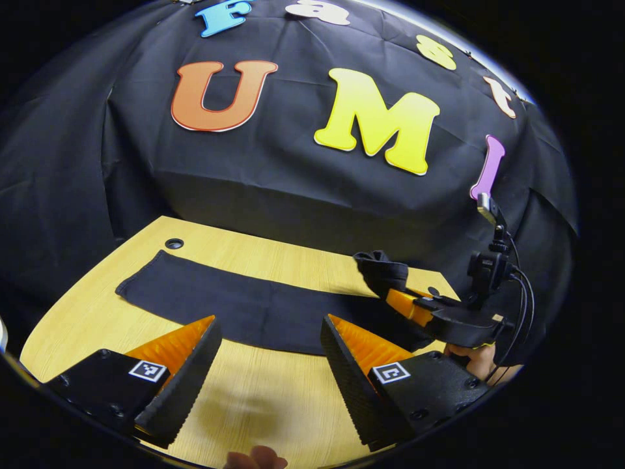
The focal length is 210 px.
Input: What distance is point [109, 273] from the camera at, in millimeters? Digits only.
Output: 290
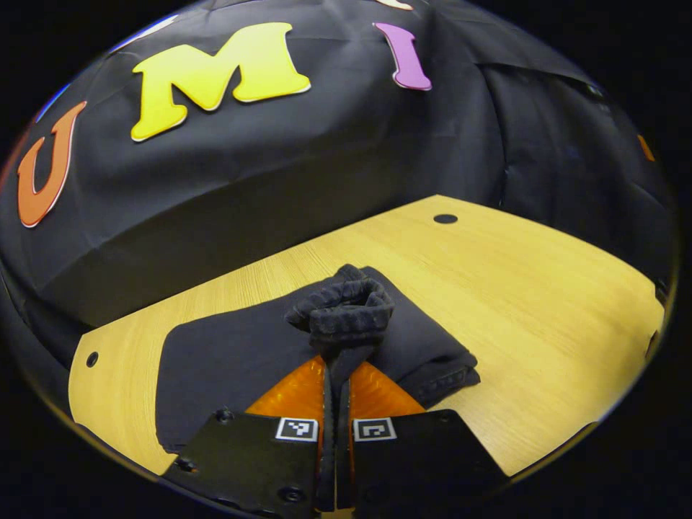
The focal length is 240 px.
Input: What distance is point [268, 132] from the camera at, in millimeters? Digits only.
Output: 348
